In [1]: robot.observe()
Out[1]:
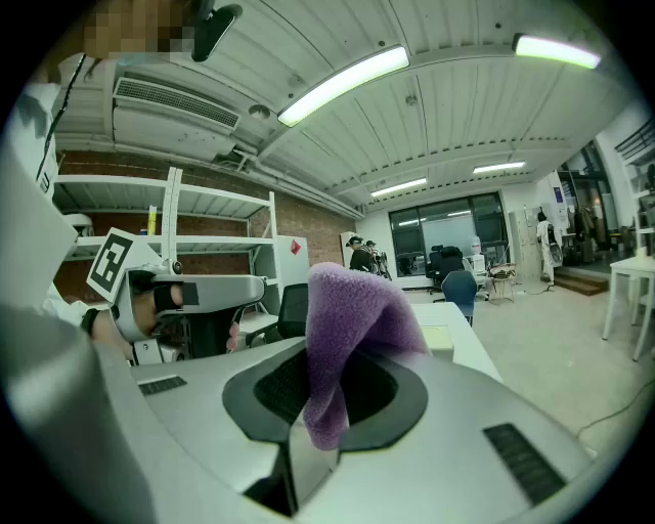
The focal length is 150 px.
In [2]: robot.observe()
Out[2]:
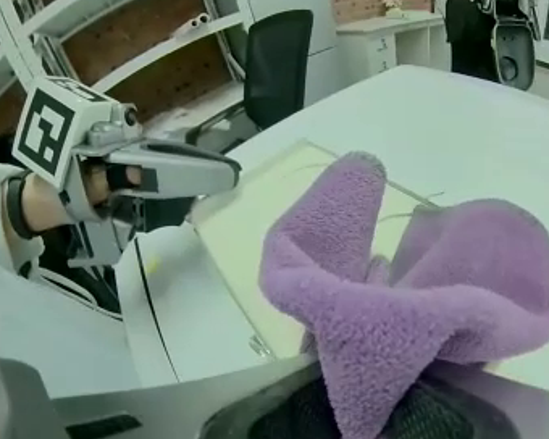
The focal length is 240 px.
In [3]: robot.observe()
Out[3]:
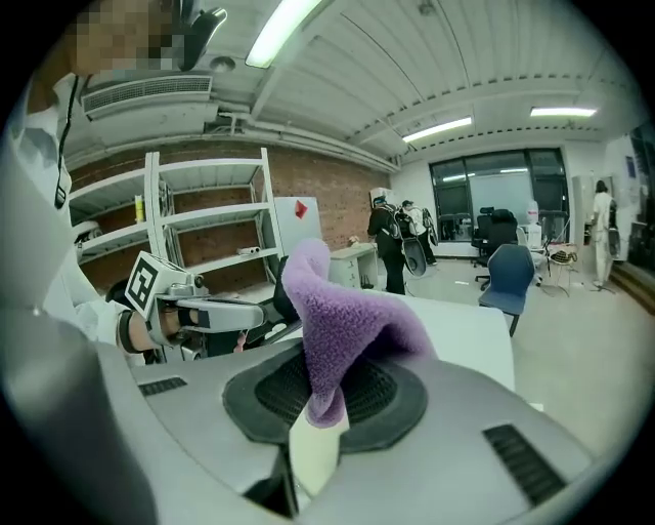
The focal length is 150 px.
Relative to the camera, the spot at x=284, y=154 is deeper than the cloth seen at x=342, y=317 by 2.06 meters.
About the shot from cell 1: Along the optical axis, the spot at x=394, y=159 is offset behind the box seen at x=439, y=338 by 2.19 meters.
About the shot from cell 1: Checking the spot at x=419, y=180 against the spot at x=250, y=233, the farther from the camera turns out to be the spot at x=419, y=180.
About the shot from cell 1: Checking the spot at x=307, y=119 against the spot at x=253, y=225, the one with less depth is the spot at x=307, y=119.
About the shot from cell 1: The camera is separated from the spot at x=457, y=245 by 3.75 meters.
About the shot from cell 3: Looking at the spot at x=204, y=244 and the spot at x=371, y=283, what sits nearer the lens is the spot at x=204, y=244.
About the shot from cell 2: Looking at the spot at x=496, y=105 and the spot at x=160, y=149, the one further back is the spot at x=496, y=105.
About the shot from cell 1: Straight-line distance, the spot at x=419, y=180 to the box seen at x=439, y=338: 3.32 meters.
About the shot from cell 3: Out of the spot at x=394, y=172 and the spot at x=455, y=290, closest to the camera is the spot at x=455, y=290.
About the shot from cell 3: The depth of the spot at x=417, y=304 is 0.57 meters.
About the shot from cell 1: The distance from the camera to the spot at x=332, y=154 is 2.32 meters.
